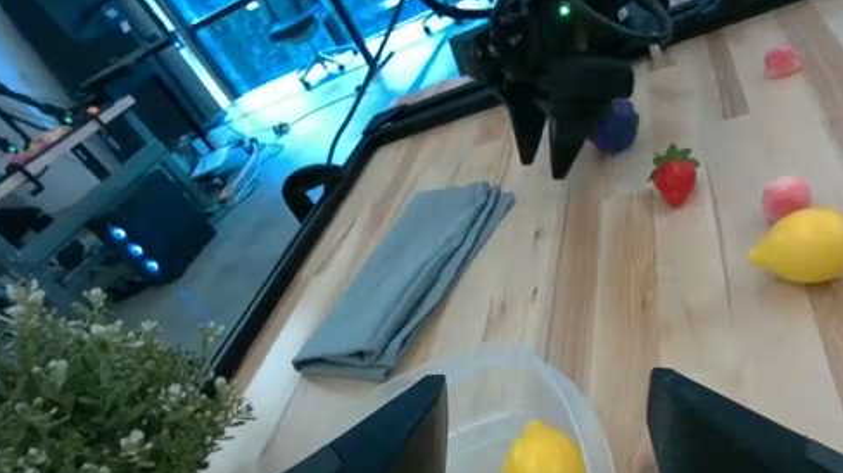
gripper aperture needed for the red strawberry seen at (672, 175) in mm? Tell me briefly.
The red strawberry seen at (672, 175): about 37 millimetres.
For a two-finger grasp, how wide is the yellow lemon seen at (811, 244) in mm? Tell me briefly.
Something like 45 millimetres.
Please give distance of the red strawberry seen at (672, 175) from the grey-blue cloth seen at (354, 347). Use mm. Answer in a sentence.
I'd say 283 millimetres.
Find the depth of the grey-blue cloth seen at (354, 347). Use mm. Answer in a sentence.
The grey-blue cloth seen at (354, 347) sits about 440 millimetres away.
In this picture, how far from the camera is the yellow lemon seen at (811, 244) in mm? Tell me briefly.
Around 317 millimetres.
Find the depth of the red strawberry seen at (672, 175). Use mm. Tell me briefly.
435 millimetres from the camera.
